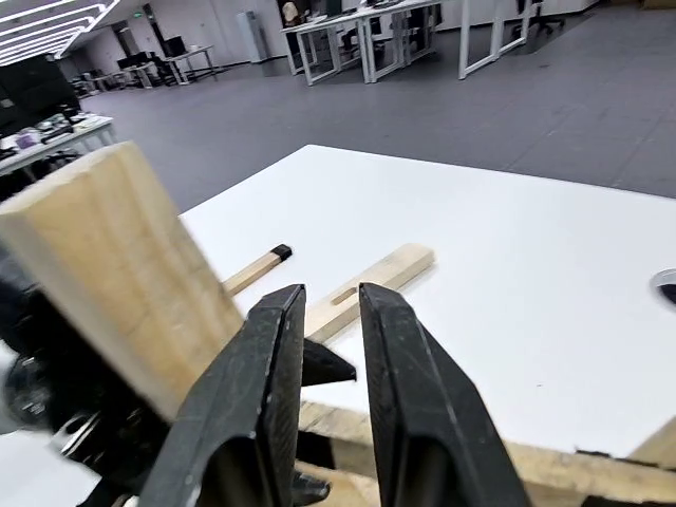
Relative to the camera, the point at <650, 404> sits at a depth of 8.2 inches.
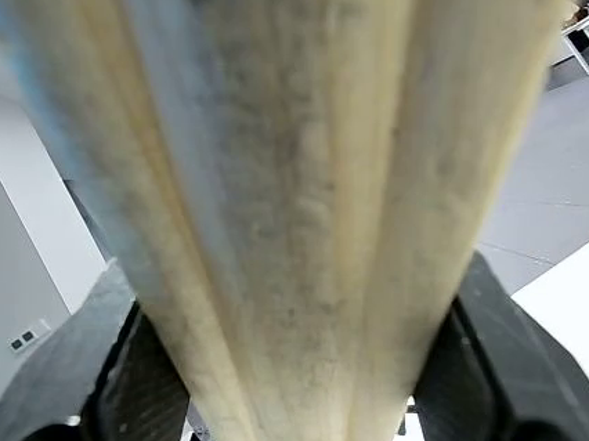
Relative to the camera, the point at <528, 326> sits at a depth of 2.4 inches.
